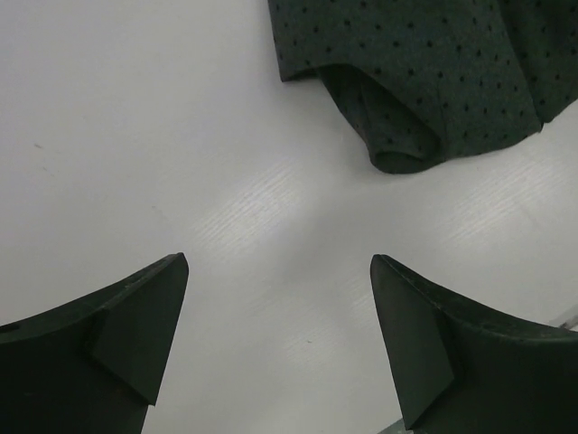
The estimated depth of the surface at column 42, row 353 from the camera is seven centimetres.
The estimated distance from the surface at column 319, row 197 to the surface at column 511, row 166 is seventeen centimetres.
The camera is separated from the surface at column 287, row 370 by thirty-three centimetres.
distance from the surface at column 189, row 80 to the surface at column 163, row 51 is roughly four centimetres
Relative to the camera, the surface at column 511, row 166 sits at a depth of thirty-one centimetres.
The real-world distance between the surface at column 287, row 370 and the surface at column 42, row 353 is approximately twenty-nine centimetres.
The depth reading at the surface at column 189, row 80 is thirty-three centimetres.
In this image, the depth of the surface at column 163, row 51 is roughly thirty-three centimetres.
